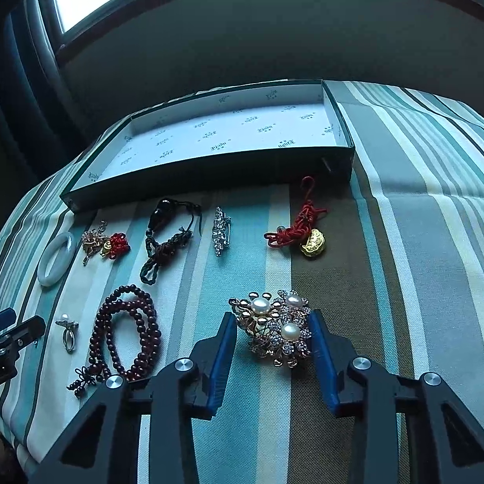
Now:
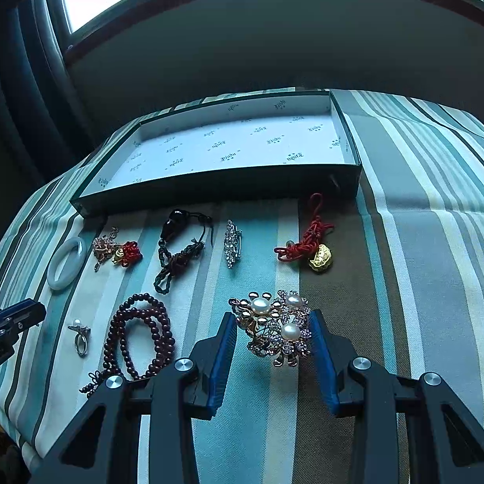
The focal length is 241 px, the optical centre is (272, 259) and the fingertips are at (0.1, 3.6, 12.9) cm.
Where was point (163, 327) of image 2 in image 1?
[149, 319]
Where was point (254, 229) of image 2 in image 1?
[244, 215]
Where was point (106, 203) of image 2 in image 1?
[96, 197]
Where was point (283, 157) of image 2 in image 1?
[274, 144]
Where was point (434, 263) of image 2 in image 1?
[434, 248]
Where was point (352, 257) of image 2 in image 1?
[347, 242]
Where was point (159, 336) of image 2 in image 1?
[145, 328]
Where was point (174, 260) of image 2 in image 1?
[161, 250]
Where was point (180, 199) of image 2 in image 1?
[170, 190]
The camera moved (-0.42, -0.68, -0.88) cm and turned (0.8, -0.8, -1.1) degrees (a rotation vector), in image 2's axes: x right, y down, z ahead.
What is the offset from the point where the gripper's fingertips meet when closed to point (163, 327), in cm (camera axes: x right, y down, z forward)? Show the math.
In image 1: (149, 319)
Lens distortion: too large to triangulate
Depth ~ 14.0 cm
Right of the camera ~ -7.1 cm
Down from the camera ~ 4.4 cm
Offset = (right, down, depth) - fingertips = (-7.1, 4.4, 14.0) - (0.1, 3.6, 12.9) = (-7.2, 0.8, 1.1) cm
Between the fingers? no
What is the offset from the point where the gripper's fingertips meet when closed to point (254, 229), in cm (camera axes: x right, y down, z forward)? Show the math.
In image 1: (244, 215)
Lens distortion: small
Without the rotation = (244, 215) rotated by (-0.8, 0.8, 1.1) degrees = (248, 218)
Disparity in y = 218 - 229 = -11 px
Pixels from centre = 218 - 259 = -41 px
Depth = (focal length * move down - pixels from centre * move ahead) / disparity = (241 * (-0.68) - (-41) * (-0.88)) / (-11) = (-163.88 - 36.08) / (-11) = -199.96 / (-11) = 18.2 cm
Right of the camera = (x - centre x) * depth / focal length = (254 - 272) * 18.2 / 241 = -1.4 cm
Down from the camera = (y - centre y) * depth / focal length = (229 - 259) * 18.2 / 241 = -2.3 cm
Offset = (right, down, depth) - fingertips = (-1.4, -2.3, 18.2) - (0.1, 3.6, 12.9) = (-1.5, -5.9, 5.3) cm
Between the fingers? no
